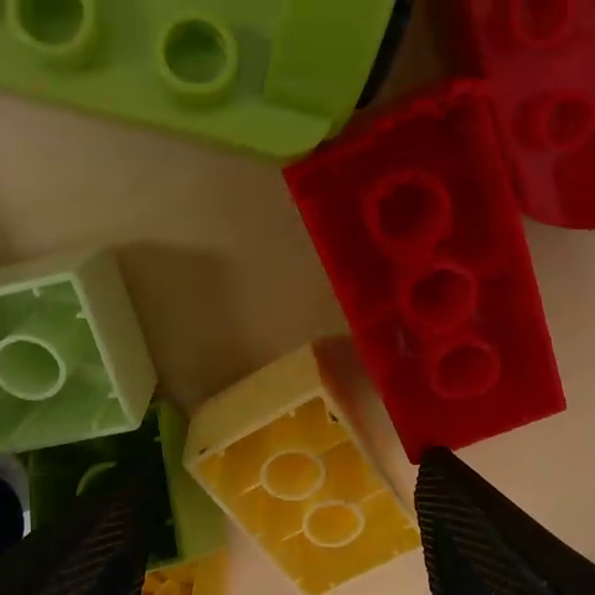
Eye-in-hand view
In this photo, the way the light green brick @ (34, 353) must go, left or right, to reach the dark green brick @ (193, 508) is right.
Since the red brick @ (449, 273) won't move, the light green brick @ (34, 353) must go to the right in the image to meet it.
Along the image's vertical axis, the red brick @ (449, 273) is displaced from the yellow brick @ (311, 496) in this direction: up.
